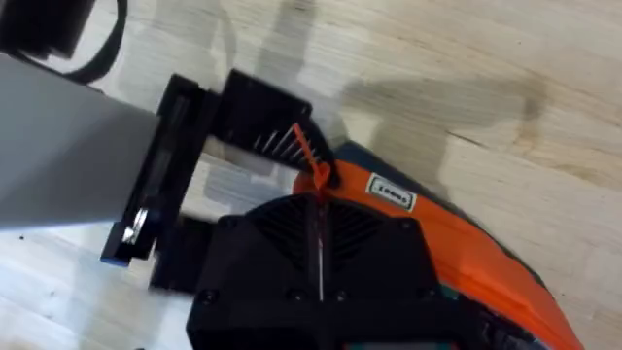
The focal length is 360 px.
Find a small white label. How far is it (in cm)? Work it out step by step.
Pixel: (391, 192)
Edges: (368, 181), (415, 202)
Span in the image = sqrt((415 - 368)^2 + (202 - 181)^2) = 51 px
True span: about 3.3 cm
Depth = focal length * true span / span in the image = 360 * 3.3 / 51 = 23.3 cm
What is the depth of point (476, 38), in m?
0.281
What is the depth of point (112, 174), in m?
0.144
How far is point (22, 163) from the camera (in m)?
0.106
